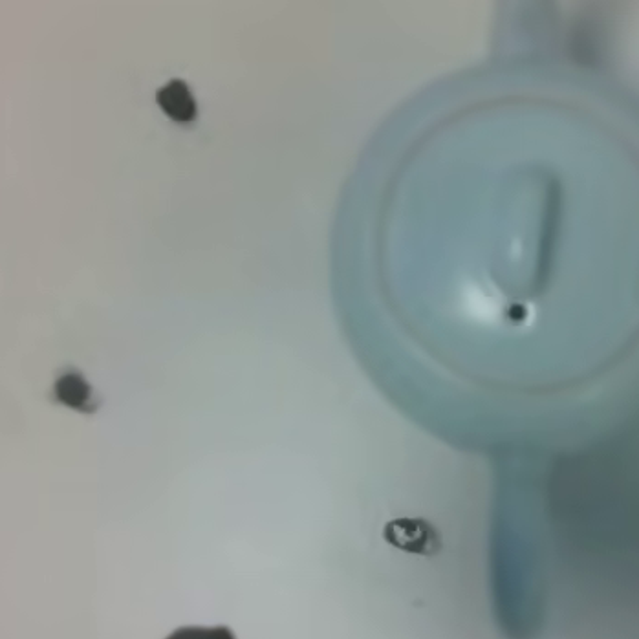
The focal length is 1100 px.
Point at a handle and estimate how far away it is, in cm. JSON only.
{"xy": [519, 535], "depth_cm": 24.9}
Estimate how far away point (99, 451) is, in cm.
25.7
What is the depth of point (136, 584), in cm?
25.6
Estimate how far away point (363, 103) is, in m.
0.26
